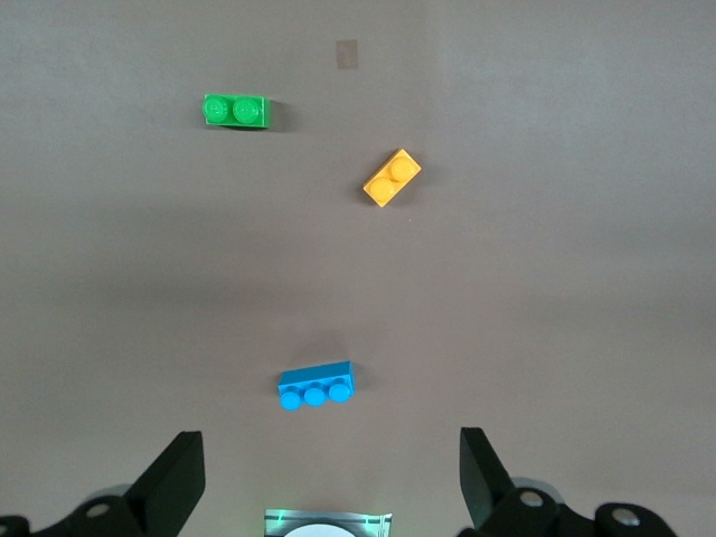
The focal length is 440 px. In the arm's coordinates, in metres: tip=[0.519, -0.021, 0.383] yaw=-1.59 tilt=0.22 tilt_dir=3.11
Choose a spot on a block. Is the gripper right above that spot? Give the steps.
Block: pixel (401, 167)
Where the gripper would land: (353, 228)
Gap right in the picture ≈ 0.056 m
Gap up in the picture ≈ 0.076 m
Picture right, in the arm's axes = (cos(yaw), sin(yaw)) = (cos(-1.59), sin(-1.59)) = (-0.019, -1.000)
Picture up, in the arm's axes = (-sin(yaw), cos(yaw)) = (1.000, -0.019)
Move = gap right × picture right + gap up × picture up = 0.056 × (-0.019, -1.000) + 0.076 × (1.000, -0.019) = (0.075, -0.057) m
Goal = tip + move = (0.519, -0.021) + (0.075, -0.057) = (0.594, -0.078) m
Distance to move = √(0.075² + (-0.057)²) = 0.094 m
Lined up (within 0.02 m)? 0.094 ≥ 0.02, so no
